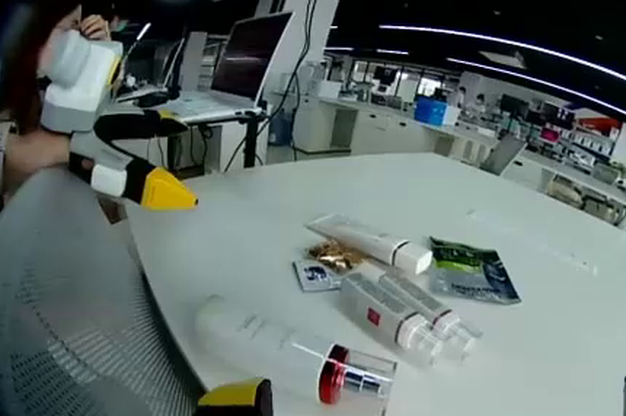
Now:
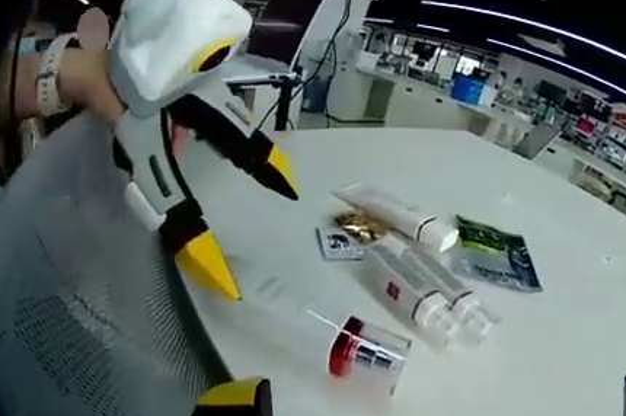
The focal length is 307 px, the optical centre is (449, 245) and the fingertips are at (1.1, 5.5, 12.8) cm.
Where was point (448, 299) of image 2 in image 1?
[428, 319]
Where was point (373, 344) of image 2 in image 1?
[359, 369]
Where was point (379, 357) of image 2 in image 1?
[366, 381]
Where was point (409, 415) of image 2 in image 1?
out of view
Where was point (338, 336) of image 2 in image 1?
[324, 365]
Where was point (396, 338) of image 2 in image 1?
[381, 361]
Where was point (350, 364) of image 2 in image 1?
[339, 391]
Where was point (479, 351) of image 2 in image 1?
[464, 366]
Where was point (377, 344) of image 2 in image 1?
[363, 368]
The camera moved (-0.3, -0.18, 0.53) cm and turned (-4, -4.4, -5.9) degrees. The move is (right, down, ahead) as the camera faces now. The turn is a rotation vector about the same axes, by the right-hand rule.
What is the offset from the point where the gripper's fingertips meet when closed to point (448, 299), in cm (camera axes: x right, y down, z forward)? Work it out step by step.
In image 1: (428, 319)
Lens distortion: small
Without the rotation = (428, 319) rotated by (4, 4.4, 5.9) degrees = (445, 295)
Shift in y = 295 - 299 = -4 px, too small to triangulate
Depth ≈ 27.4 cm
Right of the camera = (x - centre x) · depth / focal length = (448 - 449) · 27.4 / 307 = -0.1 cm
Down from the camera = (y - centre y) · depth / focal length = (299 - 245) · 27.4 / 307 = 4.8 cm
Offset = (right, down, depth) - fingertips = (-0.1, 4.8, 27.4) - (1.1, 5.5, 12.8) = (-1.2, -0.7, 14.6) cm
Would closing now pinch that exact spot? no
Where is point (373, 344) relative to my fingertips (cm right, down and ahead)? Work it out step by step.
In image 1: (359, 369)
Lens distortion: too large to triangulate
Depth ≈ 19.4 cm
Right of the camera ≈ -5.1 cm
Down from the camera ≈ 6.6 cm
Offset = (right, down, depth) - fingertips = (-5.1, 6.6, 19.4) - (1.1, 5.5, 12.8) = (-6.2, 1.1, 6.6) cm
Would closing now pinch that exact spot? no
